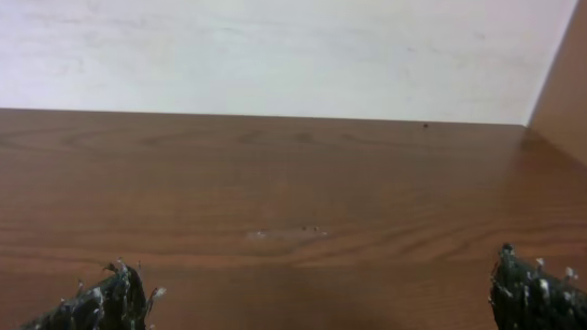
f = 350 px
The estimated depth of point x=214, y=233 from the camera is 36 centimeters.
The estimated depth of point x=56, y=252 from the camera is 32 centimeters.
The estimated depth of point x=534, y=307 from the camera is 7 centimeters.
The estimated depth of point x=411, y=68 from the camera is 60 centimeters.
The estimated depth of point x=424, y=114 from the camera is 65 centimeters.
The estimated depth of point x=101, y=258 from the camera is 32 centimeters.
